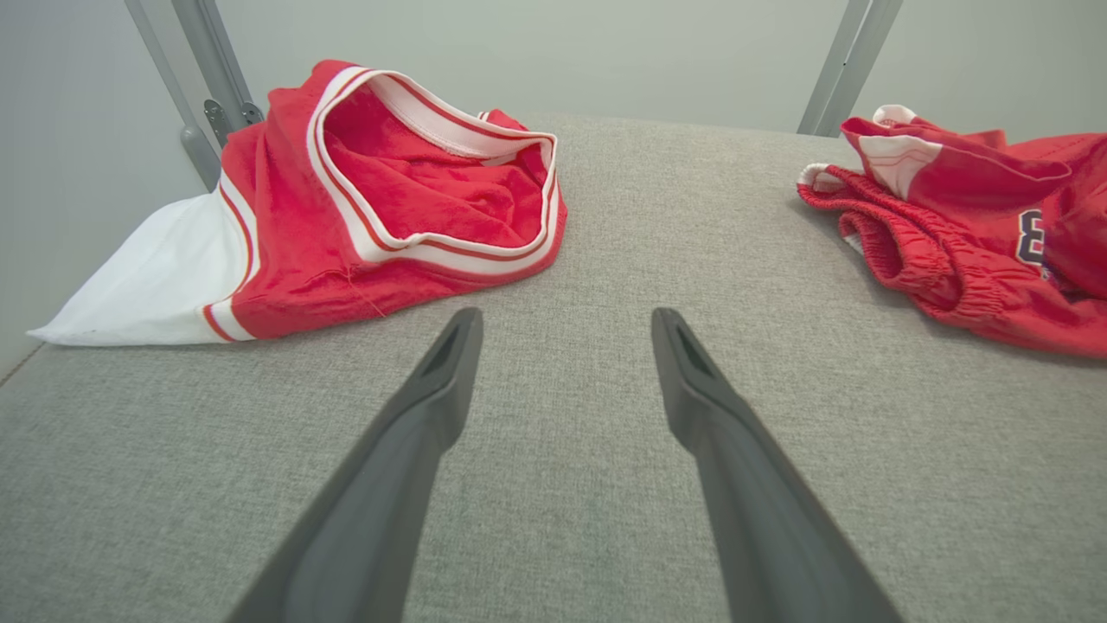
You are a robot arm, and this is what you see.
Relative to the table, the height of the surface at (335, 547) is 4 inches.
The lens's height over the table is 6 inches.
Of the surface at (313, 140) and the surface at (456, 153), the surface at (313, 140) is higher.
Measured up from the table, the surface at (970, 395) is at 0 inches.
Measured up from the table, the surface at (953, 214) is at 1 inch.
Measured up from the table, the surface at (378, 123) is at 2 inches.
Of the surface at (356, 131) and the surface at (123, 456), the surface at (356, 131) is higher.
